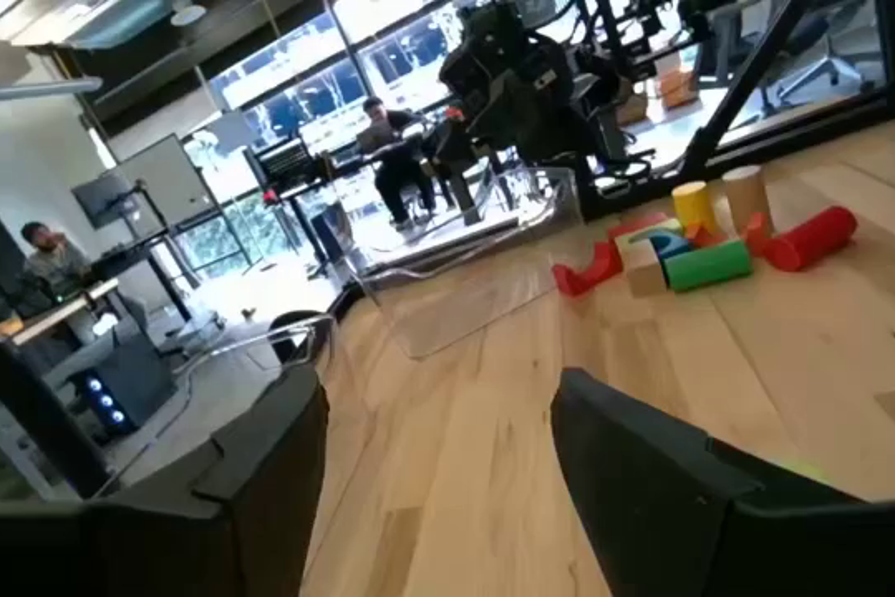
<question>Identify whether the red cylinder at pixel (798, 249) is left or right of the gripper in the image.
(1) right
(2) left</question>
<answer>(1)</answer>
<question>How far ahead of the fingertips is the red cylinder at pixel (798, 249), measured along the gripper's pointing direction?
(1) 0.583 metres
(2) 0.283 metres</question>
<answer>(2)</answer>
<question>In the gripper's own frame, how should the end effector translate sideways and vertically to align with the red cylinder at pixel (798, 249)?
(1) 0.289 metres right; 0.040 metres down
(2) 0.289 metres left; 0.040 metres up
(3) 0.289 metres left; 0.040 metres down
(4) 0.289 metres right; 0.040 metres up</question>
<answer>(1)</answer>
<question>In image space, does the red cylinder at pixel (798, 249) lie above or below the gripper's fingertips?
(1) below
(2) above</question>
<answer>(2)</answer>
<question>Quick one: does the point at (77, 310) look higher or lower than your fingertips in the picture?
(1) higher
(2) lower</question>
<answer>(1)</answer>
